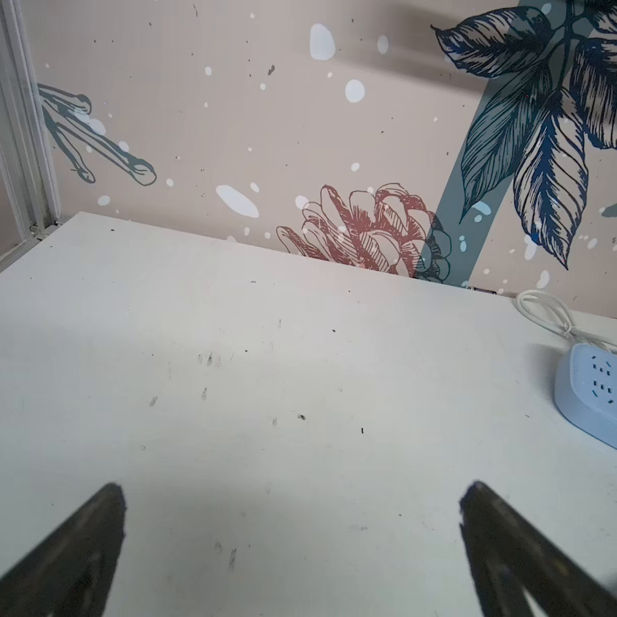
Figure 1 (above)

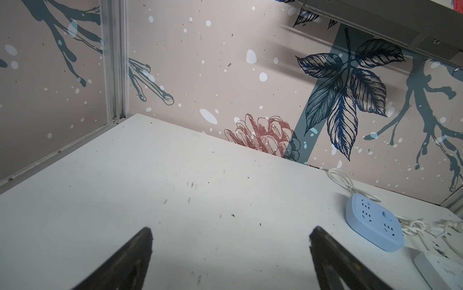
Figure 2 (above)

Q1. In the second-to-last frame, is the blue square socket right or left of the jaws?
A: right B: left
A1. A: right

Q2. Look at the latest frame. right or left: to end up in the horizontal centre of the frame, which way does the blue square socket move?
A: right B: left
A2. B: left

